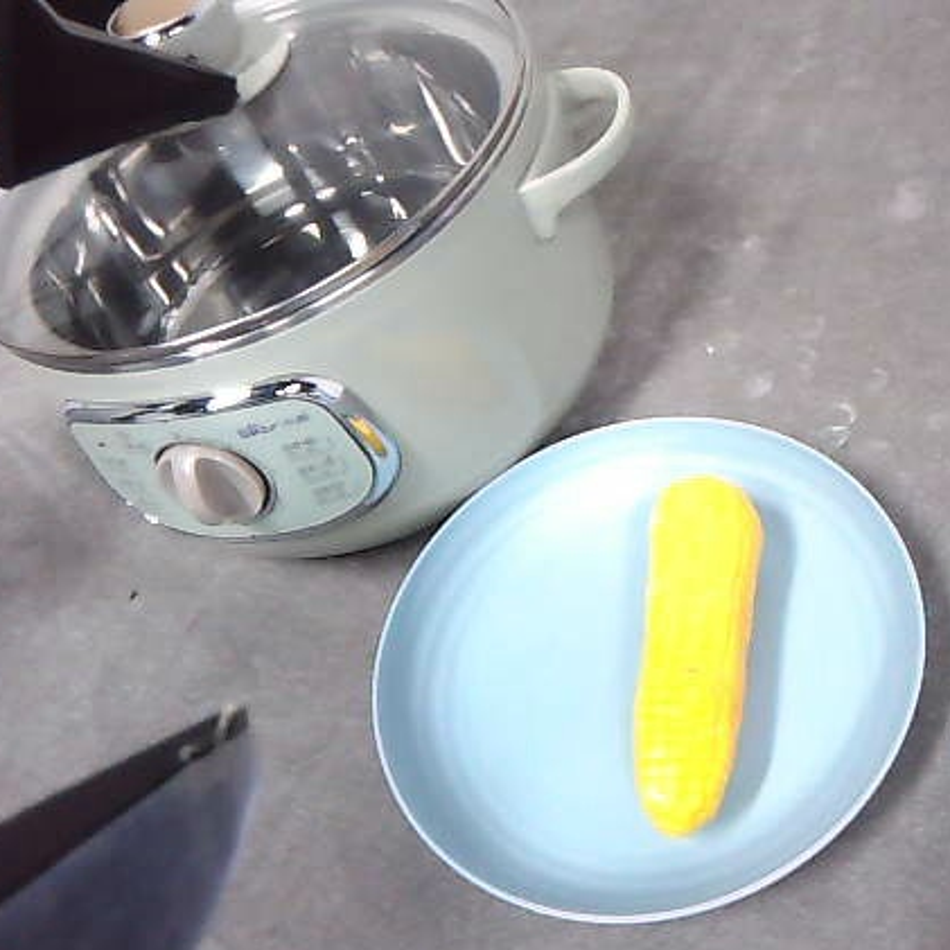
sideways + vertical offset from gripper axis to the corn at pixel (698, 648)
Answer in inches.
Move the gripper 1 in right and 3 in down.
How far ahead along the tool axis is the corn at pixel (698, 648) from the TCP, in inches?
About 7 in.
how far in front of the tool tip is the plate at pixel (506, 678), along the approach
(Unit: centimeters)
23 cm from the fingertips.
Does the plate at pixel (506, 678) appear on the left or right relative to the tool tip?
Looks like left.
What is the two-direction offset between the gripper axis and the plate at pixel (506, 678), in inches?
It's 2 in left and 5 in down.
